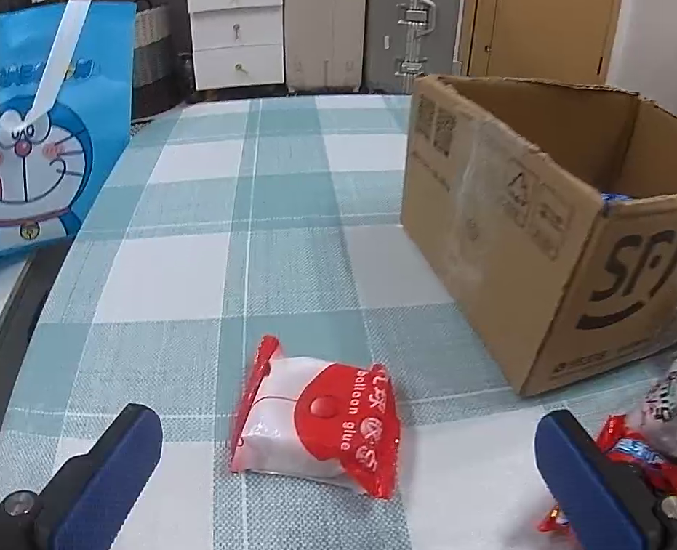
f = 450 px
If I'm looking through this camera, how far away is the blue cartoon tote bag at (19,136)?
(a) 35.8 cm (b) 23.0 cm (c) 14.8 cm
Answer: (a) 35.8 cm
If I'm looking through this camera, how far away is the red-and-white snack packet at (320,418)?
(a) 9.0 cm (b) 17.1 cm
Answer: (b) 17.1 cm
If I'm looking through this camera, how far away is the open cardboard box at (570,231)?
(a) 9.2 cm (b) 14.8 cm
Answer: (b) 14.8 cm
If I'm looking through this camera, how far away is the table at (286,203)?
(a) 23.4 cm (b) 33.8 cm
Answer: (b) 33.8 cm
